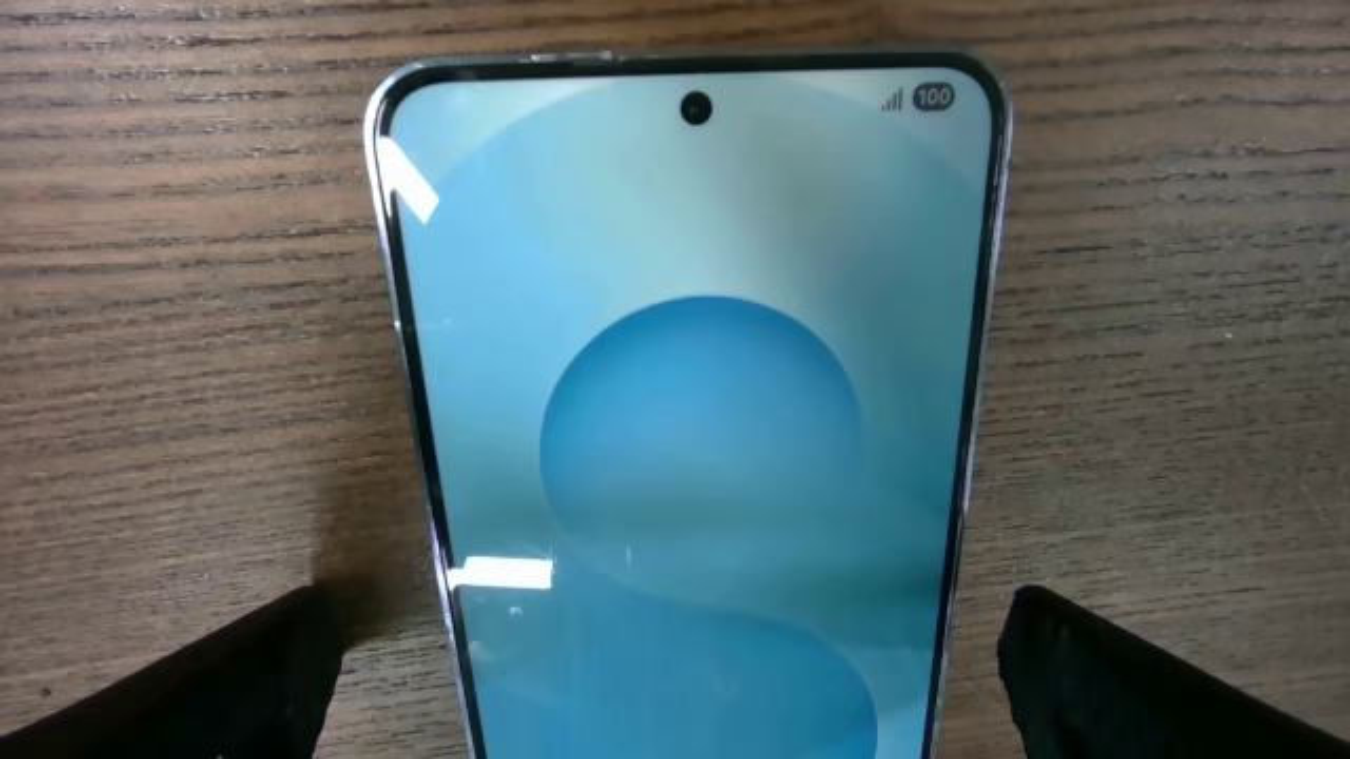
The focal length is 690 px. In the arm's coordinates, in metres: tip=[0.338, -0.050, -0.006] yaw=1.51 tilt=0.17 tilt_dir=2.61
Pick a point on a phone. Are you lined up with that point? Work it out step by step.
Phone: at (690, 230)
Where the gripper would land: (668, 610)
Error right in the picture ~ 0.003 m
Error up in the picture ~ 0.053 m
Picture right, in the arm's axes = (cos(yaw), sin(yaw)) = (cos(1.51), sin(1.51)) = (0.061, 0.998)
Picture up, in the arm's axes = (-sin(yaw), cos(yaw)) = (-0.998, 0.061)
Move = error right * picture right + error up * picture up = 0.003 * (0.061, 0.998) + 0.053 * (-0.998, 0.061) = (-0.053, 0.006) m
New position = tip + move = (0.338, -0.050) + (-0.053, 0.006) = (0.285, -0.044) m
Distance to move = sqrt((-0.053)**2 + 0.006**2) = 0.053 m
Lined up (within 0.02 m)? 0.053 >= 0.02, so no
